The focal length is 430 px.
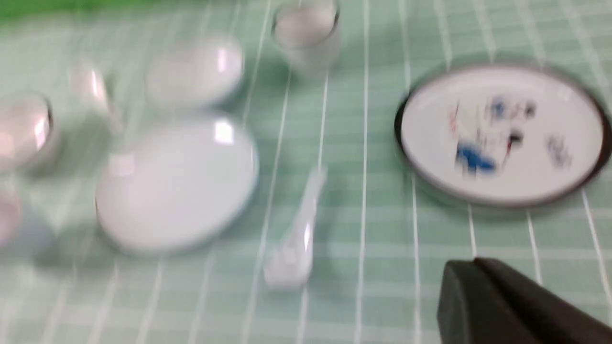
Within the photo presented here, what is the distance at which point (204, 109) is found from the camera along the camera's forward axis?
1.756 ft

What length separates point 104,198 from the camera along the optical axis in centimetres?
46.4

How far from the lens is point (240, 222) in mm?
433

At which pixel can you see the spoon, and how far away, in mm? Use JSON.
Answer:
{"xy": [296, 239], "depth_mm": 411}

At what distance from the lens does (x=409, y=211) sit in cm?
40.6

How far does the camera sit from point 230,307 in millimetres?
389

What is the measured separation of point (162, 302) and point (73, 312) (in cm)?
9.0

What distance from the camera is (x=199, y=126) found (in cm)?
50.3

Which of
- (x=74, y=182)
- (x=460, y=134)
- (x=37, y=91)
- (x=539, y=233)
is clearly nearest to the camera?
(x=539, y=233)

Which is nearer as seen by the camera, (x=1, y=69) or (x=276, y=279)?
(x=276, y=279)

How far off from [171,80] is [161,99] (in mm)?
37

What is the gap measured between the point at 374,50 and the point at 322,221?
241 millimetres

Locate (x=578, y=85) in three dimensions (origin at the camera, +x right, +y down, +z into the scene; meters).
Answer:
(0.257, -0.092, 0.423)

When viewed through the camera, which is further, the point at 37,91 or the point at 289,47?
the point at 37,91

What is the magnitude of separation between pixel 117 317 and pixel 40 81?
423 millimetres

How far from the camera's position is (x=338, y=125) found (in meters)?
0.480

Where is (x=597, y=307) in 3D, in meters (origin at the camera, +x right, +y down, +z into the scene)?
(0.219, 0.099, 0.336)

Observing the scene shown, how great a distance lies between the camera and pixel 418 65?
0.506 m
